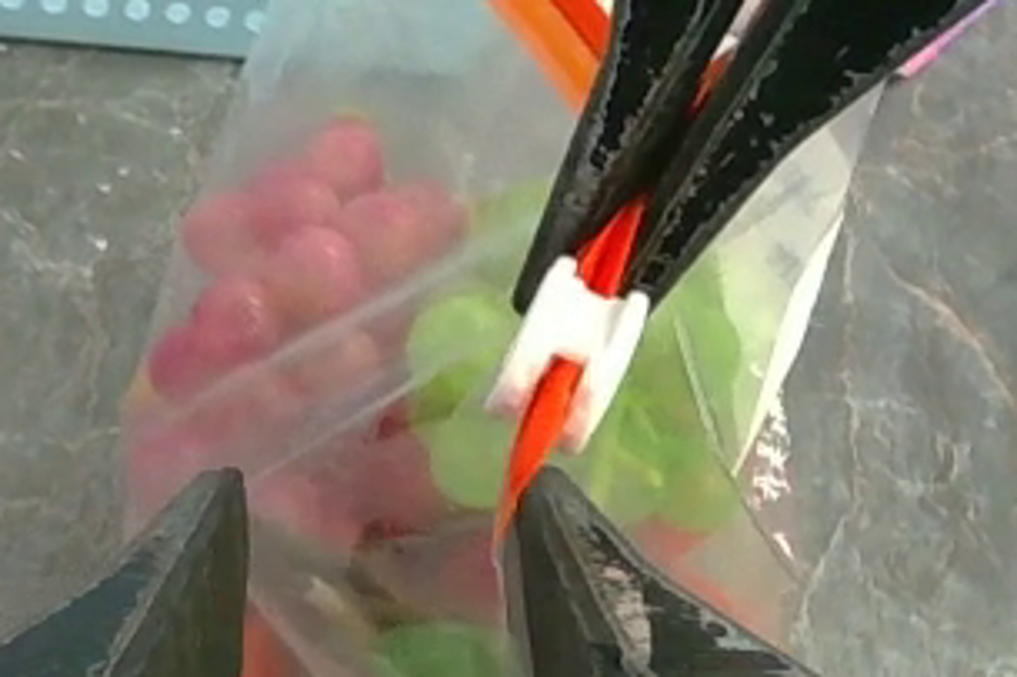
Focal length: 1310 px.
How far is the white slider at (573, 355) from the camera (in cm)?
15.1
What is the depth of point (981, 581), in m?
0.439
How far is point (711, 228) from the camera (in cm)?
13.2
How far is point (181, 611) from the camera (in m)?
0.103
